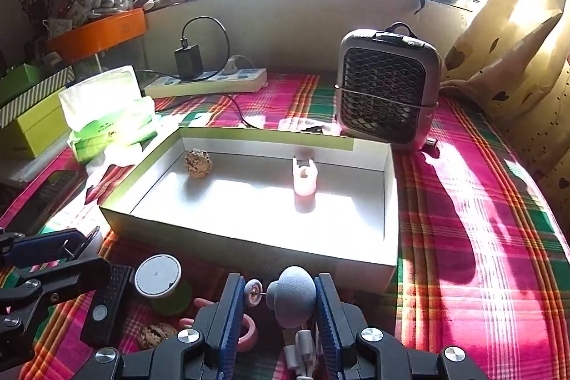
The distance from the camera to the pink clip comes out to 0.248 m.
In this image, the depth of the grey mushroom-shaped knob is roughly 0.104 m.
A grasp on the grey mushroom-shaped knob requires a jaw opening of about 0.021 m.
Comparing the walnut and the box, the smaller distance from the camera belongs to the box.
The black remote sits 0.161 m from the camera.
